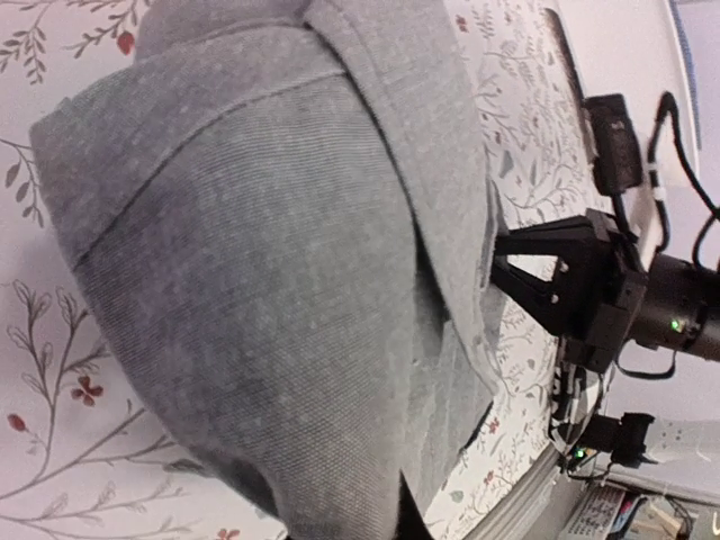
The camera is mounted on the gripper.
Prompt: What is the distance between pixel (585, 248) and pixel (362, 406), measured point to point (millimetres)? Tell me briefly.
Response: Close to 170 millimeters.

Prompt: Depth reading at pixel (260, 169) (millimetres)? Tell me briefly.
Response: Estimated at 62 millimeters.

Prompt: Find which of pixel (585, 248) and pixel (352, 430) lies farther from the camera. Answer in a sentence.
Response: Pixel (585, 248) is further away.

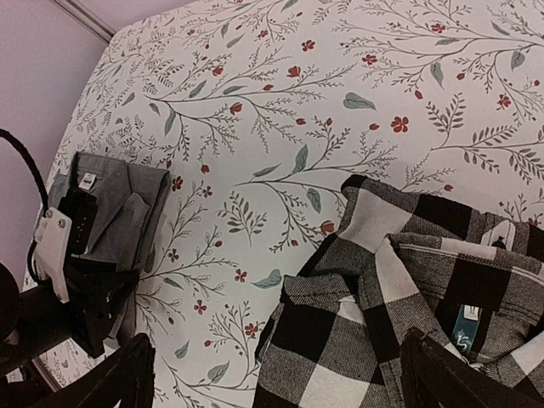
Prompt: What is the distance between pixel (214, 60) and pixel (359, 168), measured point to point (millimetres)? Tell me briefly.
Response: Close to 241 millimeters.

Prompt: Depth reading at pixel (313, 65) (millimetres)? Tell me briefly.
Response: Estimated at 280 millimeters.

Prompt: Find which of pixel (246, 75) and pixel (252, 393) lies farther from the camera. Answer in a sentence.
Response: Pixel (246, 75) is further away.

